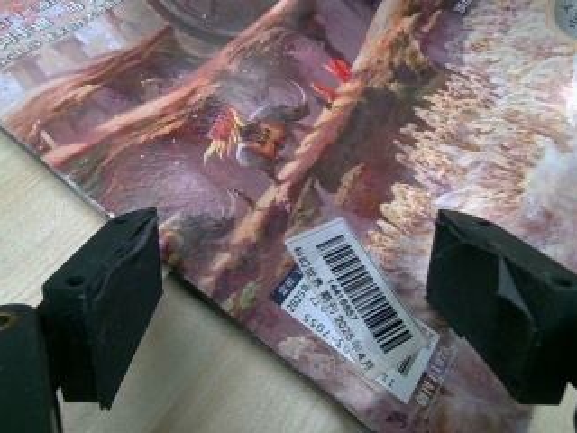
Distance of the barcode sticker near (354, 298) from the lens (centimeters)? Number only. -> 10.2
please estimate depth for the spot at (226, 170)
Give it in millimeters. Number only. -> 116
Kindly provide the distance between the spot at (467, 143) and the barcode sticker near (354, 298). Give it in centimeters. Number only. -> 7.2
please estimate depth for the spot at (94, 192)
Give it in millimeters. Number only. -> 107
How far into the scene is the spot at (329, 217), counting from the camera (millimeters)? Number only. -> 112
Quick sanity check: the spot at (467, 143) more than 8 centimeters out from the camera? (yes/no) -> yes
